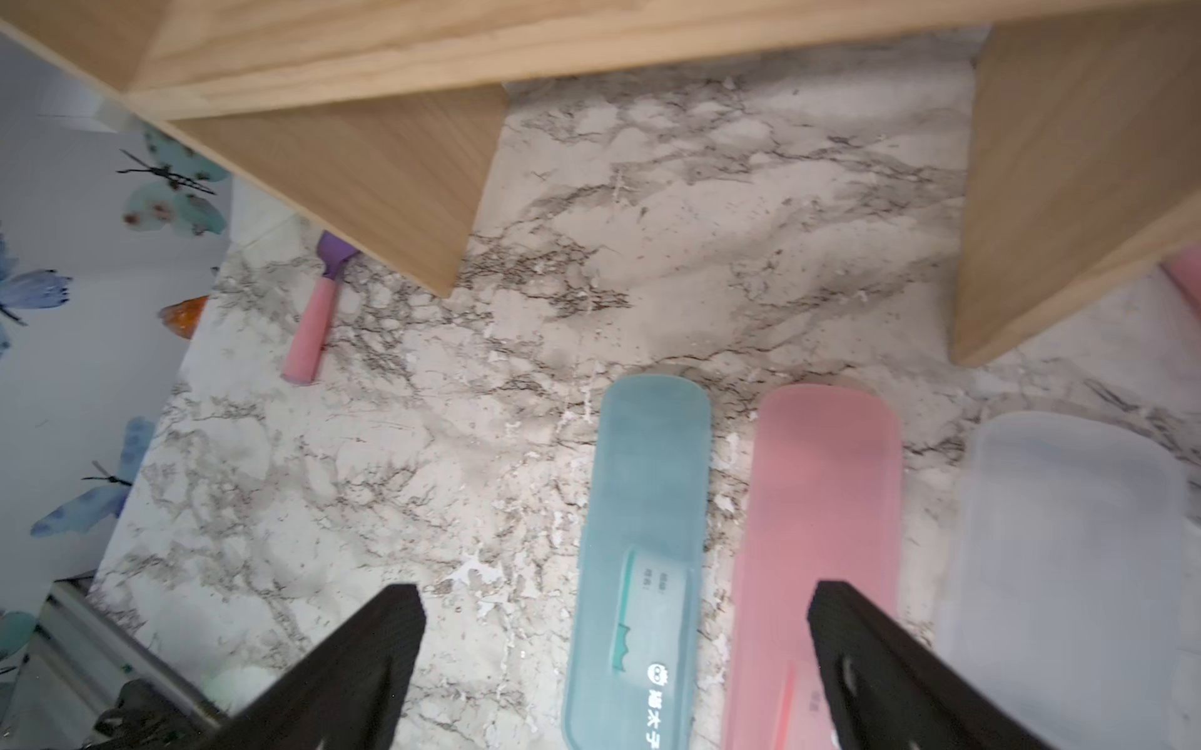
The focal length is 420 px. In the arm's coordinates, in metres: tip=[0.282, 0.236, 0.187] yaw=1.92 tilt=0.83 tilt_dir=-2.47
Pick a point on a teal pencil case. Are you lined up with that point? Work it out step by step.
Teal pencil case: pixel (631, 673)
Where the gripper would land if lowered straight down: (700, 553)
Offset right in the image ≈ -0.043 m
Offset up in the image ≈ -0.063 m
Image right, in the arm's axes = (cos(yaw), sin(yaw)) = (cos(1.92), sin(1.92)) = (-0.342, 0.940)
Image up, in the arm's axes = (-sin(yaw), cos(yaw)) = (-0.940, -0.342)
Move = offset right × image right + offset up × image up = -0.043 × (-0.342, 0.940) + (-0.063) × (-0.940, -0.342) = (0.074, -0.019) m
Target = tip + move = (0.282, 0.236) + (0.074, -0.019) = (0.356, 0.217) m
Distance to move = √(0.074² + (-0.019)²) = 0.076 m
Lined up (within 0.02 m)? 0.076 ≥ 0.02, so no
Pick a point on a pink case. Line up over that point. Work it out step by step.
Pink case: pixel (823, 517)
Where the gripper would land if lowered straight down: (700, 553)
Offset right in the image ≈ 0.069 m
Offset up in the image ≈ 0.020 m
Image right, in the arm's axes = (cos(yaw), sin(yaw)) = (cos(1.92), sin(1.92)) = (-0.342, 0.940)
Image up, in the arm's axes = (-sin(yaw), cos(yaw)) = (-0.940, -0.342)
Move = offset right × image right + offset up × image up = 0.069 × (-0.342, 0.940) + 0.020 × (-0.940, -0.342) = (-0.042, 0.058) m
Target = tip + move = (0.282, 0.236) + (-0.042, 0.058) = (0.240, 0.294) m
Distance to move = √((-0.042)² + 0.058²) = 0.072 m
Already lined up (within 0.02 m)? 0.072 ≥ 0.02, so no
